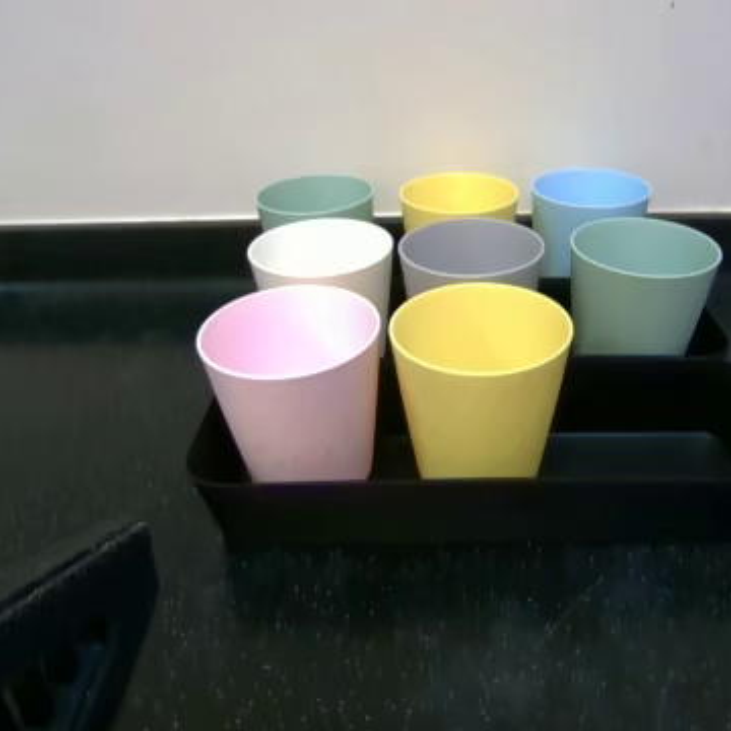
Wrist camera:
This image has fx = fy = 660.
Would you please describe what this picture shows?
The picture shows eight empty cups in various colours arranged in rows in black trays on a dark surface, with a pale wall behind them.
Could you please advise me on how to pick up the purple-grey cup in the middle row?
Please grip it gently by the rim and lift it straight up so that it doesn't knock the cups around it.
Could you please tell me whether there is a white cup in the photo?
Yes, there is a white cup among the others.
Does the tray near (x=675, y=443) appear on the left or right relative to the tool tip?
right
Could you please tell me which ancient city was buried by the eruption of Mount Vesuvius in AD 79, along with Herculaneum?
Pompeii
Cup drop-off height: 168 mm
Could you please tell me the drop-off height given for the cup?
The drop-off height given for the cup is 168 mm.
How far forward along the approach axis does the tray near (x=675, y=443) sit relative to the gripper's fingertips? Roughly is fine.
9 inches
